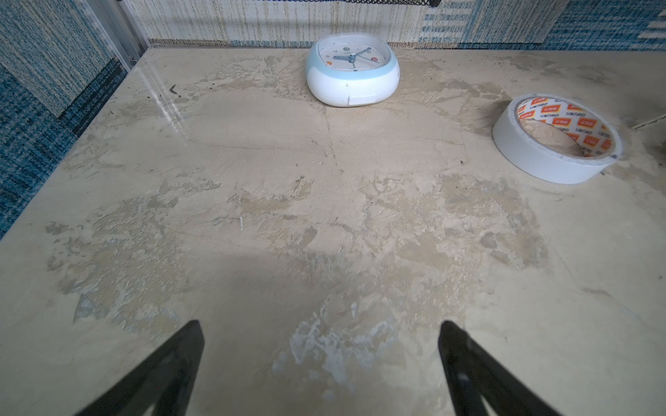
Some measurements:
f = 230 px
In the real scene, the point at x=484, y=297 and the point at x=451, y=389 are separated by 95 mm, point to point.
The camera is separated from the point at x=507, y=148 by 222 mm.
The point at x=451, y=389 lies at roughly 86 mm from the camera.
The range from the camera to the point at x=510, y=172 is 213 mm.
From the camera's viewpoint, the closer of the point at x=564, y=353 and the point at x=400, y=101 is the point at x=564, y=353.
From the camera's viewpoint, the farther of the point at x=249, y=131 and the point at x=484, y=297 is the point at x=249, y=131.
